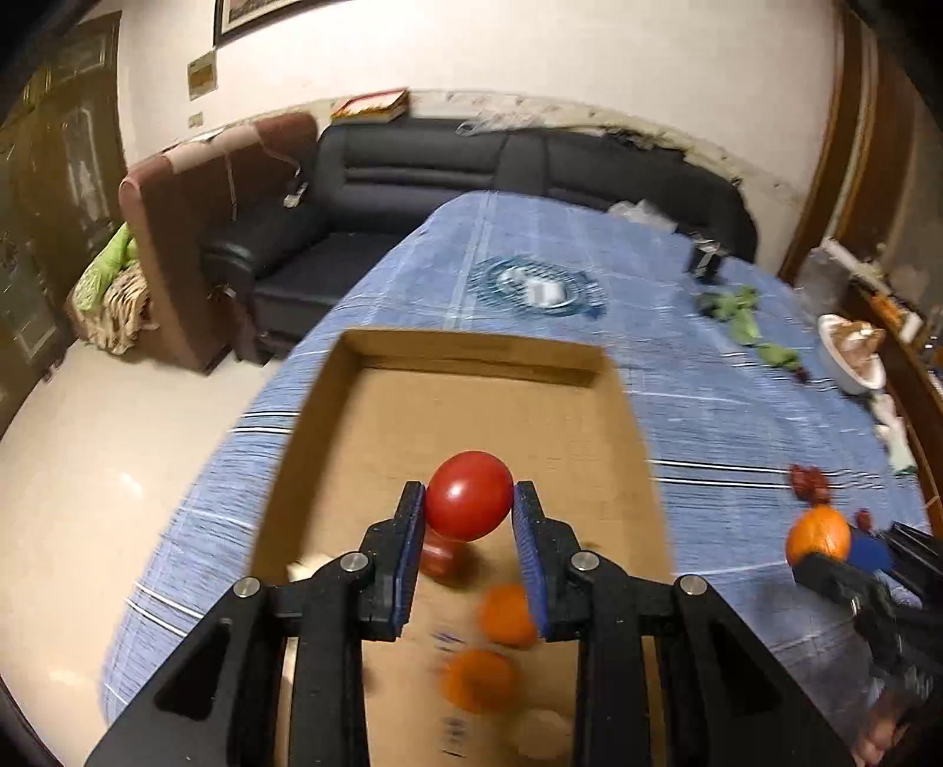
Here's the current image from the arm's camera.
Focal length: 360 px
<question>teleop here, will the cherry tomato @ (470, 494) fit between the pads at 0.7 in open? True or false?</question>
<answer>False</answer>
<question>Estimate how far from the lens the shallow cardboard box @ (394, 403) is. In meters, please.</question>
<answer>~0.256 m</answer>
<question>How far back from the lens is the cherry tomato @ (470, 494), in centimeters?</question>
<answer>~11.0 cm</answer>
